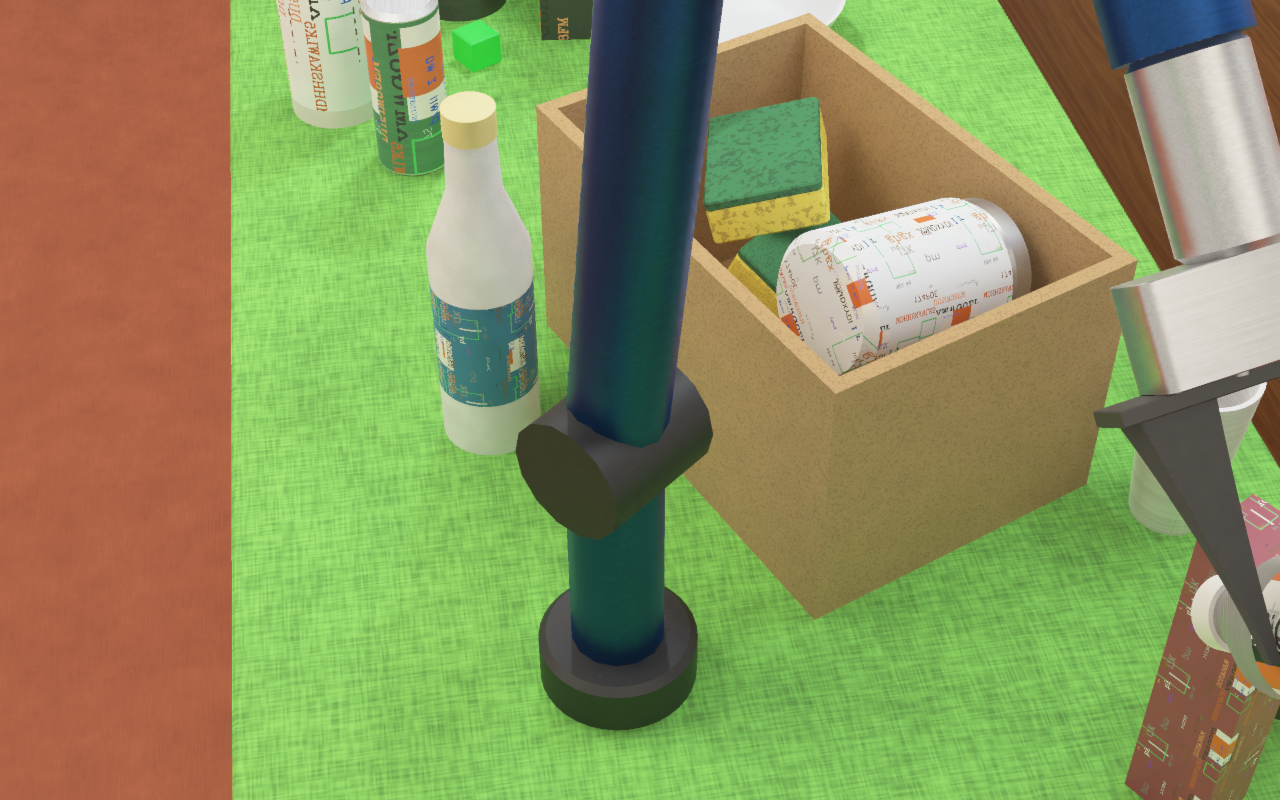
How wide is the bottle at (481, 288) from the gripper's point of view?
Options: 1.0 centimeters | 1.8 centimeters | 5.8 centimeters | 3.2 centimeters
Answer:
5.8 centimeters
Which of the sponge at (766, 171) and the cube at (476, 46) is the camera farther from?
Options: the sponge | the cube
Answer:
the cube
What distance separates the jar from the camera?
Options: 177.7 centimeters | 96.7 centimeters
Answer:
96.7 centimeters
